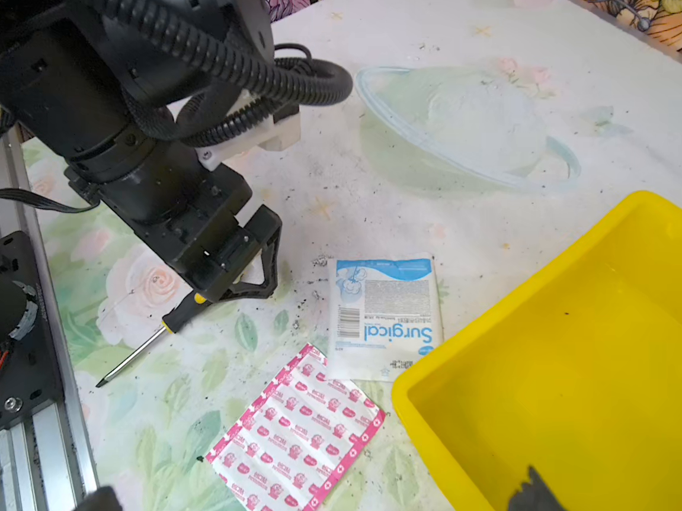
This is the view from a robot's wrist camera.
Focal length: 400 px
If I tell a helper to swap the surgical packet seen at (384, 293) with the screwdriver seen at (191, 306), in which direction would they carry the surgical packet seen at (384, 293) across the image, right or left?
Left
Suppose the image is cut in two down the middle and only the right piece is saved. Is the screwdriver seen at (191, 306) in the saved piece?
No
